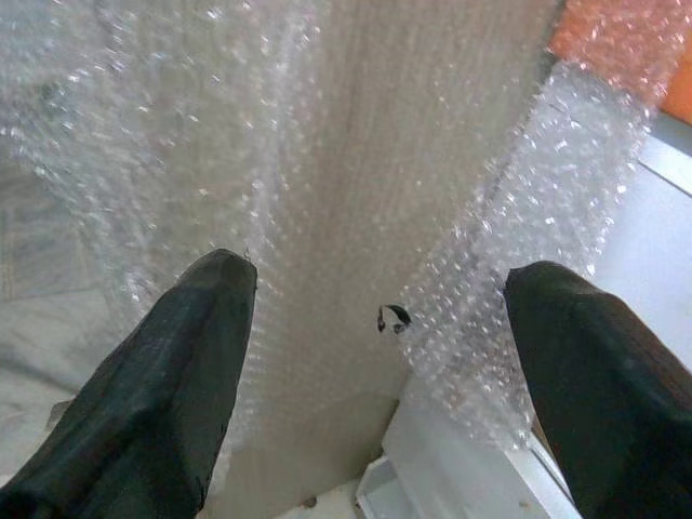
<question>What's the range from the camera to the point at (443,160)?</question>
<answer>10.4 in.</answer>
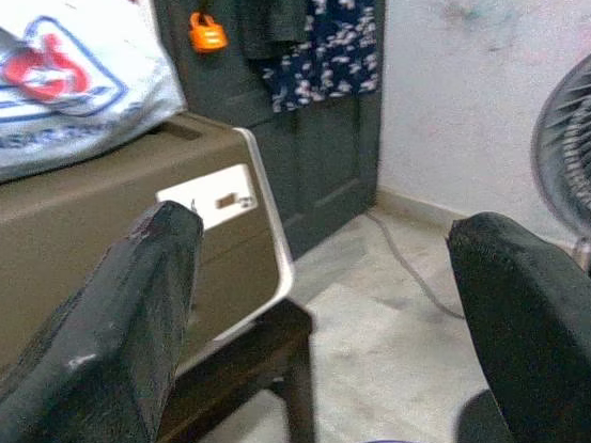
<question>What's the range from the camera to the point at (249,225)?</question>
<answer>18.1 in.</answer>
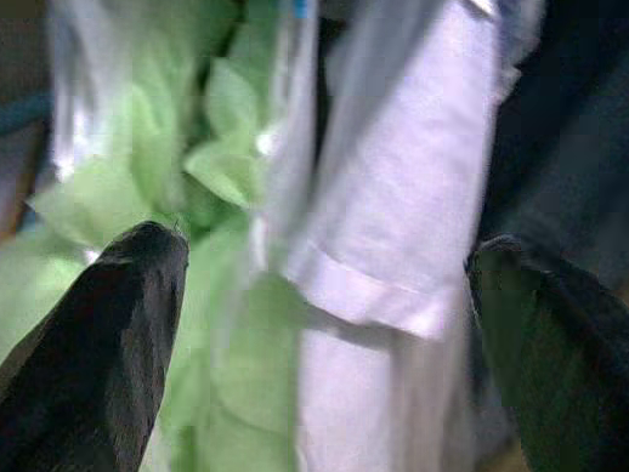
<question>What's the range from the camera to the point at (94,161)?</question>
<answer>11.2 in.</answer>
